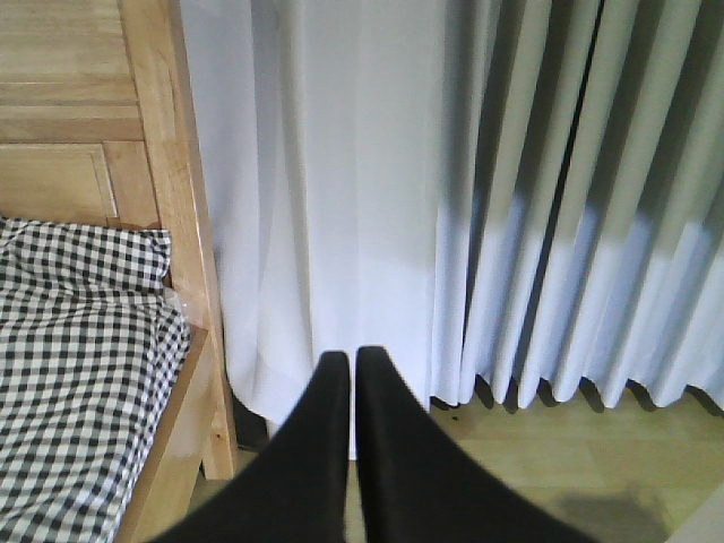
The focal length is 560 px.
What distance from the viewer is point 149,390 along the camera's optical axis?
0.736 metres

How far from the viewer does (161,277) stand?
90.8cm

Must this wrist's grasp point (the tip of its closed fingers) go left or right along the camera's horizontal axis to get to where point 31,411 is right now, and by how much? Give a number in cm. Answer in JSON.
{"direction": "left", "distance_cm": 37.8}

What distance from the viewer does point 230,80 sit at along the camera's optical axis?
0.931 metres

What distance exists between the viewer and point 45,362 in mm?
715

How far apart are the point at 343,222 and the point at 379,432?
35.62 inches

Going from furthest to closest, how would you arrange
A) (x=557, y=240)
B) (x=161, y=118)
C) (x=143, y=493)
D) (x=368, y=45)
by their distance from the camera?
(x=557, y=240)
(x=368, y=45)
(x=161, y=118)
(x=143, y=493)

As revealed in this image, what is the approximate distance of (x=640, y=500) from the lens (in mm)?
1174

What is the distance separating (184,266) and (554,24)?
74.8 cm

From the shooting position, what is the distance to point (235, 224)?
1014 millimetres

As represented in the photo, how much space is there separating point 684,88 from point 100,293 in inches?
42.37

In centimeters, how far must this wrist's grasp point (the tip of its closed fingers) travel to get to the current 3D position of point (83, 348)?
71.3

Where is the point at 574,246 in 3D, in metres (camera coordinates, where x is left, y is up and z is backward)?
(-0.452, 0.004, -1.144)

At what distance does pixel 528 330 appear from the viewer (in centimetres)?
128.0

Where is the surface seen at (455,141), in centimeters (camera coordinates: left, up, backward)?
(-19.3, 19.6, -103.9)

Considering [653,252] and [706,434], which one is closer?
[653,252]

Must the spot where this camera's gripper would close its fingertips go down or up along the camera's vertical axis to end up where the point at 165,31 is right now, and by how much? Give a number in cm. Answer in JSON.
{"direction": "up", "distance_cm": 32.5}

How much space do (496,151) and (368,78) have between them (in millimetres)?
298

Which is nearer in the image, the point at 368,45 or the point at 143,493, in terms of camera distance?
the point at 143,493

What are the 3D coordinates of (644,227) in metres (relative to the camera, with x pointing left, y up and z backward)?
(-0.607, 0.042, -1.174)

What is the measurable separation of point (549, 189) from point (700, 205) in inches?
13.16

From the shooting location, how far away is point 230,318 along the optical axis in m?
1.050

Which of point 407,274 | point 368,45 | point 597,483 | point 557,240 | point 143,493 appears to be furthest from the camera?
point 597,483

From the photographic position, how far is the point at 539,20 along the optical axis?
930 millimetres

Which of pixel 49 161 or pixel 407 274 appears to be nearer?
pixel 49 161

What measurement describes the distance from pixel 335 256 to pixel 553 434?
730 mm

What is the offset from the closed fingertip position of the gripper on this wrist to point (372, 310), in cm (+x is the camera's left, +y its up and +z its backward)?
(-4.1, -8.9, -94.5)
